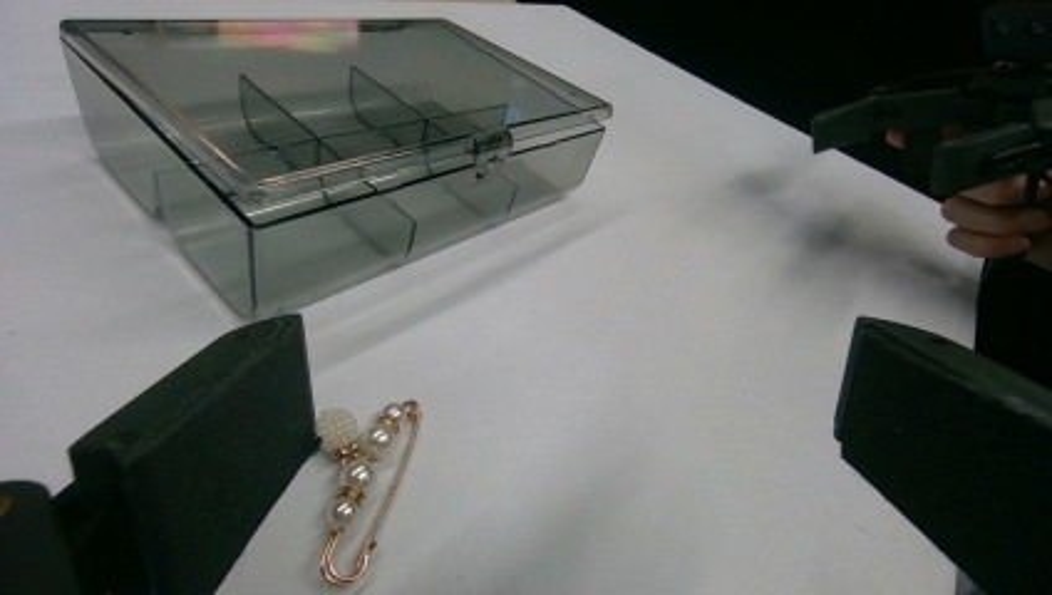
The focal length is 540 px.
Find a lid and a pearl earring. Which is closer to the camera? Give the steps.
Lid: pixel (316, 112), depth ≈ 27.7 cm
Pearl earring: pixel (356, 452), depth ≈ 15.1 cm
Comparison: 15.1 < 27.7
Closer to the camera: pearl earring
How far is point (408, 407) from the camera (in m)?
0.169
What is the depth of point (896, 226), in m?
0.424
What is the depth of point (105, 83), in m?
0.173
